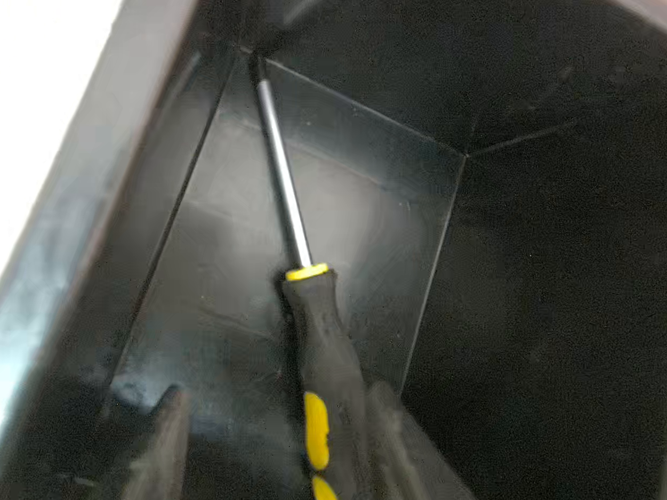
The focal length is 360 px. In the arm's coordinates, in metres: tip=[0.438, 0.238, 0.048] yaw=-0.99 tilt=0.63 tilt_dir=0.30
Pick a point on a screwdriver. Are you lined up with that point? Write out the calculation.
Screwdriver: at (316, 329)
Where the gripper would land if it went straight down: (268, 370)
Offset right in the picture ~ 0.017 m
Offset up in the picture ~ 0.014 m
Picture right, in the arm's axes = (cos(yaw), sin(yaw)) = (cos(-0.99), sin(-0.99)) = (0.549, -0.836)
Picture up, in the arm's axes = (-sin(yaw), cos(yaw)) = (0.836, 0.549)
Move = offset right * picture right + offset up * picture up = 0.017 * (0.549, -0.836) + 0.014 * (0.836, 0.549) = (0.021, -0.007) m
Target = tip + move = (0.438, 0.238) + (0.021, -0.007) = (0.459, 0.231) m
Length of the move = sqrt(0.021**2 + (-0.007)**2) = 0.022 m
Lined up (within 0.02 m)? 0.022 >= 0.02, so no
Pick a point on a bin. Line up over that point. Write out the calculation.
Bin: at (564, 81)
Where the gripper would land if it went straight down: (268, 370)
Offset right in the picture ~ 0.061 m
Offset up in the picture ~ 0.076 m
Picture right, in the arm's axes = (cos(yaw), sin(yaw)) = (cos(-0.99), sin(-0.99)) = (0.549, -0.836)
Picture up, in the arm's axes = (-sin(yaw), cos(yaw)) = (0.836, 0.549)
Move = offset right * picture right + offset up * picture up = 0.061 * (0.549, -0.836) + 0.076 * (0.836, 0.549) = (0.097, -0.009) m
Target = tip + move = (0.438, 0.238) + (0.097, -0.009) = (0.535, 0.229) m
Length of the move = sqrt(0.097**2 + (-0.009)**2) = 0.097 m
Lined up to begin with (within 0.02 m)? 0.097 >= 0.02, so no
